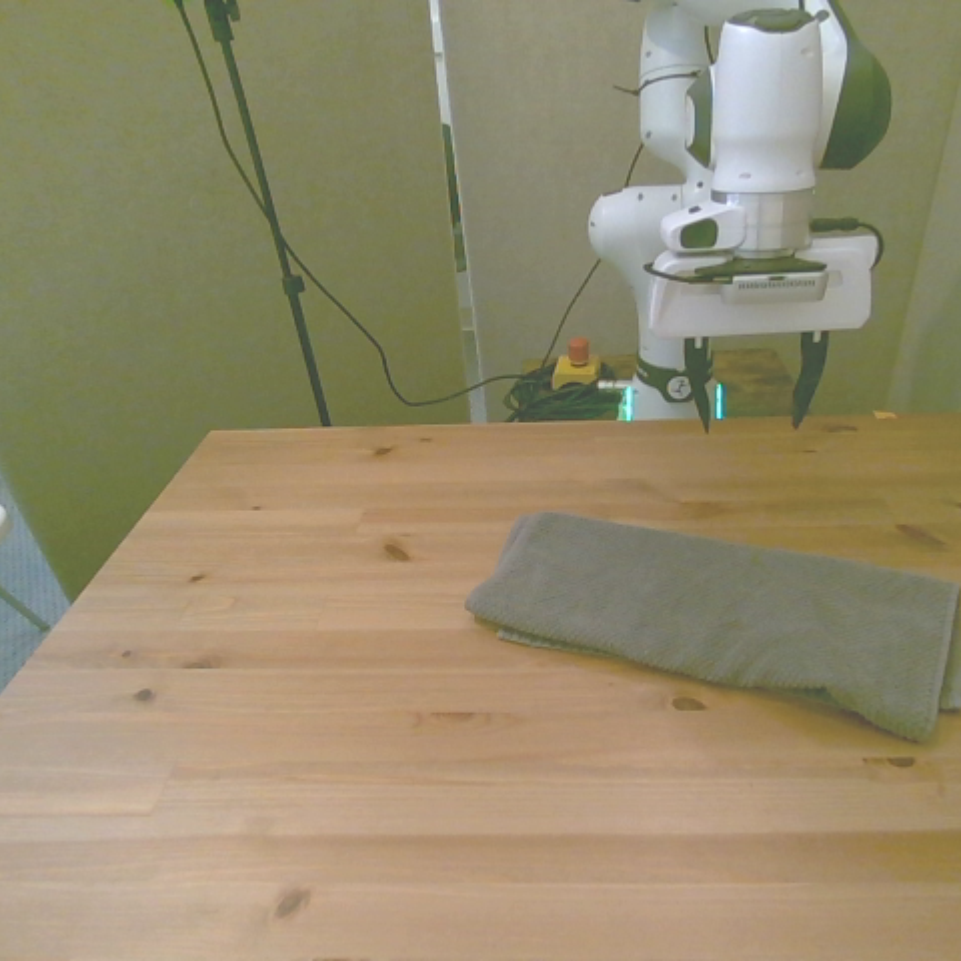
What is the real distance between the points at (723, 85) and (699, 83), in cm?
6.9
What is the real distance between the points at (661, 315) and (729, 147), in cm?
14.7
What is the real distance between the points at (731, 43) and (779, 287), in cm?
19.8
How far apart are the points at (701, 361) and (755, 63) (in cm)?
24.6
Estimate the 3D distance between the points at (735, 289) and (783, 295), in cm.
4.3
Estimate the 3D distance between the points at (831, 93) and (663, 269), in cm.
20.9
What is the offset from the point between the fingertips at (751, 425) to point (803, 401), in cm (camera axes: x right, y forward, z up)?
4.3, -2.4, 2.1
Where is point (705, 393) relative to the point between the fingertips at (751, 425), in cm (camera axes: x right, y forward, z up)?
-5.0, -2.6, 2.8
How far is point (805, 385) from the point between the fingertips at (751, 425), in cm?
6.4
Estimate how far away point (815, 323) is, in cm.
70.5
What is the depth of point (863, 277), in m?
0.686
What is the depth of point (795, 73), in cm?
59.5
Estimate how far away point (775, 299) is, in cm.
69.6
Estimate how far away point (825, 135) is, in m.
0.691
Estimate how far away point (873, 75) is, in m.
0.677
